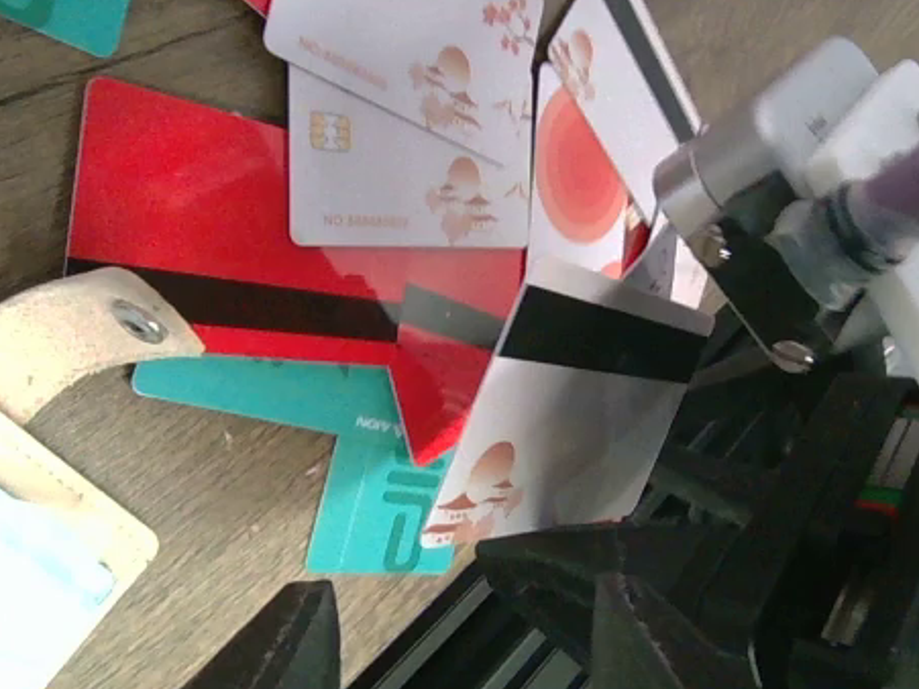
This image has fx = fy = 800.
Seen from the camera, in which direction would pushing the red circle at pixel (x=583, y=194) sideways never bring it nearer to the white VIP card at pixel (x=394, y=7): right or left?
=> right
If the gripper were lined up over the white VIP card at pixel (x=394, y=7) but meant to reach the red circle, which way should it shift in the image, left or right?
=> right
